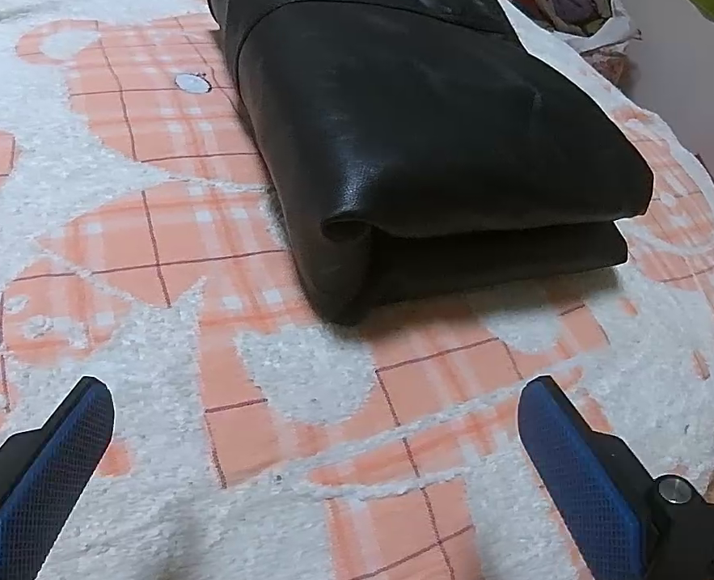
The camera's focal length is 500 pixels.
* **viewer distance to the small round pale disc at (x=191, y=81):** 12.9 inches.
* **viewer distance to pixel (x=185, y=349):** 7.8 inches.
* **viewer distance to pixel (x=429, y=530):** 7.3 inches.
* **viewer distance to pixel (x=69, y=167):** 9.6 inches.
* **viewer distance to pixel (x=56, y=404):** 6.5 inches.
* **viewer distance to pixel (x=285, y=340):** 8.5 inches.
